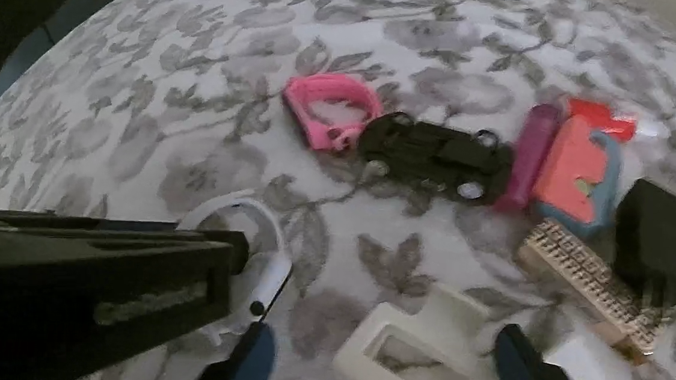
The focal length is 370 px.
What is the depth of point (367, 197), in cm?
18.7
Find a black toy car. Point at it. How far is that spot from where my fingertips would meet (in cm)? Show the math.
Where the fingertips would meet: pixel (383, 329), depth: about 12.9 cm
Black toy car: pixel (465, 166), depth: about 16.3 cm
Ahead = object depth - fingertip depth = 16.3 - 12.9 = 3.4 cm
Right of the fingertips: about 3.7 cm
Down from the fingertips: about -6.4 cm
Straight-line distance = sqrt(ahead^2 + right^2 + down^2) = sqrt(3.4^2 + 3.7^2 + (-6.4)^2) = 8.1 cm
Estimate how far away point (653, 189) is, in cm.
14.8
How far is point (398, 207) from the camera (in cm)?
18.3
